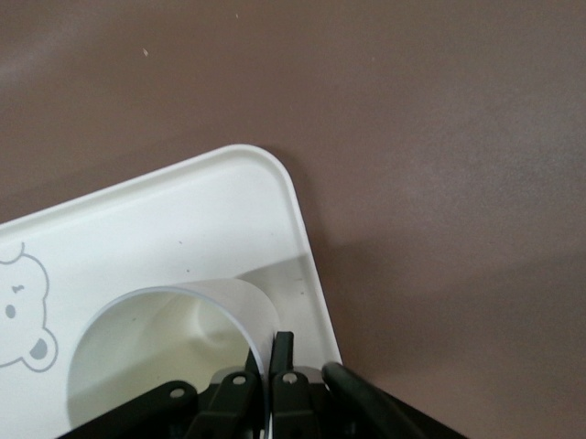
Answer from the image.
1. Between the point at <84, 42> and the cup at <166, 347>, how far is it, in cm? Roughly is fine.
I'd say 21 cm.
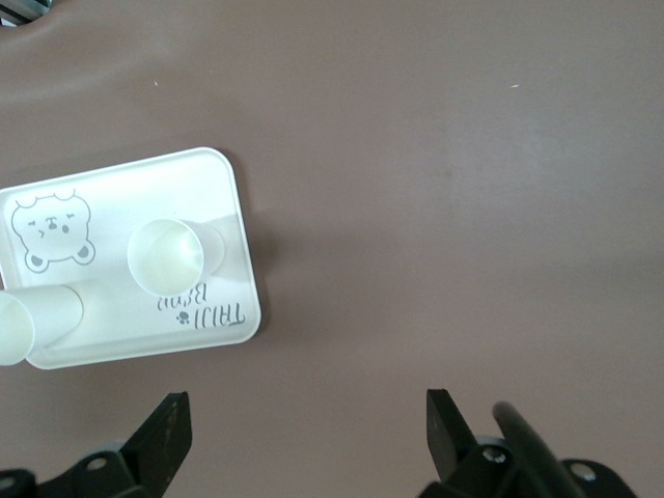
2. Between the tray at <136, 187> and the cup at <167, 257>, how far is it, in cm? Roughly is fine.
I'd say 9 cm.
